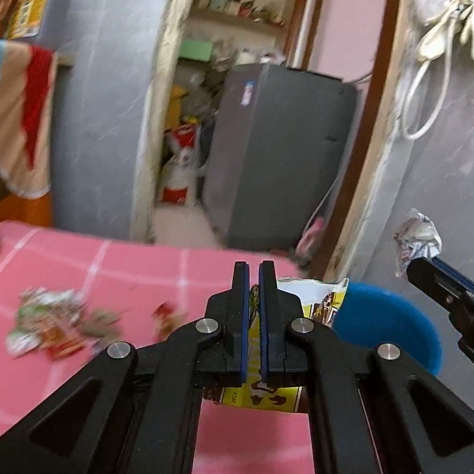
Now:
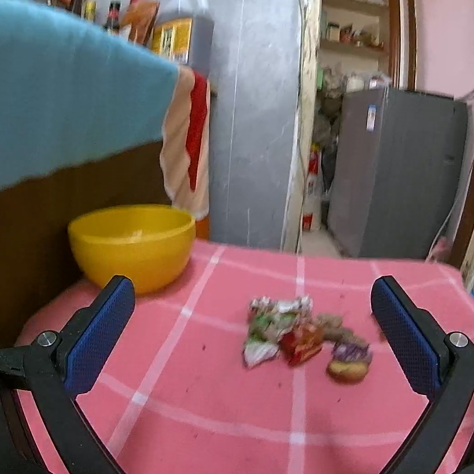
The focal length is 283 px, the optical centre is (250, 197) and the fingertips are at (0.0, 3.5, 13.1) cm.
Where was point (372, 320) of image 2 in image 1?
[153, 319]
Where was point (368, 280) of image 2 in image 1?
[170, 272]
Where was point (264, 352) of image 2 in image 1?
[24, 343]
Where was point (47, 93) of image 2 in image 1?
out of view
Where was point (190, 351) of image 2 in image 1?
out of view
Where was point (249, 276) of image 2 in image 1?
[45, 262]
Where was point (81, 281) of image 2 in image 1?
out of view
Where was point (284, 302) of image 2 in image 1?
[52, 294]
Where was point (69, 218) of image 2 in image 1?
out of view
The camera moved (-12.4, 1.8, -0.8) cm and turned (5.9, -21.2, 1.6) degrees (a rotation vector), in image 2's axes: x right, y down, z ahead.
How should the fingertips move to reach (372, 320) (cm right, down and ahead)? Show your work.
Match in image 1: (153, 319)
Lens distortion: too large to triangulate
Depth ≈ 25.3 cm
Right of the camera ≈ 12.7 cm
Down from the camera ≈ 12.7 cm
From the fingertips = (right, down, depth) − fingertips = (12.7, 12.7, 25.3) − (0.0, 3.5, 13.1) = (12.7, 9.2, 12.2) cm
Would the fingertips close on that exact spot? no
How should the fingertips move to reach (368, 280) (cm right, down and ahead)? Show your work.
Match in image 1: (170, 272)
Lens distortion: too large to triangulate
Depth ≈ 32.5 cm
Right of the camera ≈ 14.9 cm
Down from the camera ≈ 10.5 cm
From the fingertips = (right, down, depth) − fingertips = (14.9, 10.5, 32.5) − (0.0, 3.5, 13.1) = (14.9, 7.0, 19.4) cm
Would the fingertips close on that exact spot? no
